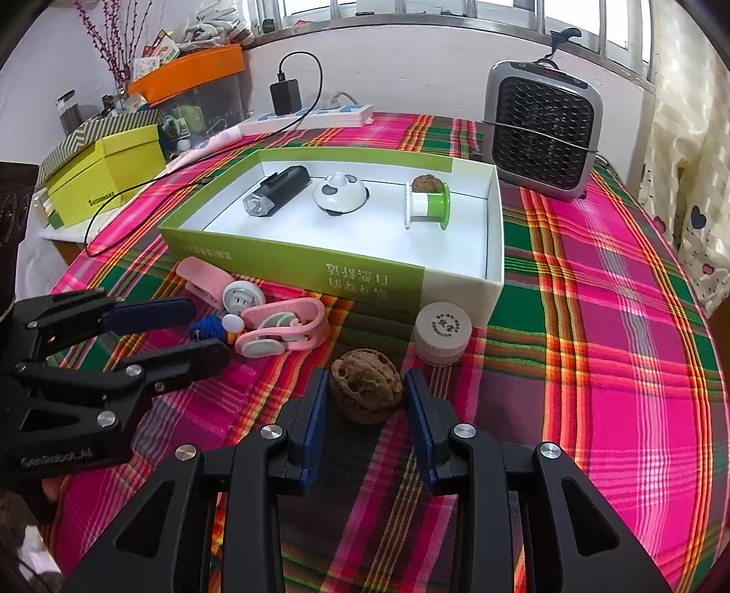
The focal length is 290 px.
Going by depth from the camera, is the spot at (x=331, y=528) the nearer one relative to the spot at (x=516, y=165)? (yes/no)

Yes

Has the spot at (x=432, y=440) got more than 20 cm of space between it and the camera? (yes/no)

No

What's the depth of the spot at (x=165, y=156) in this frame (cm)?

45

Compute the norm of the vector from the spot at (x=165, y=156) to the spot at (x=331, y=528). Give it in cm.

67

What is the direct line distance between the spot at (x=516, y=165) and the spot at (x=150, y=241) (cm)?

37

If I'm looking through this camera, how far away is the spot at (x=150, y=241) (cm)?

24

What's the z-distance of the spot at (x=318, y=177) from the camera (cm)?

27

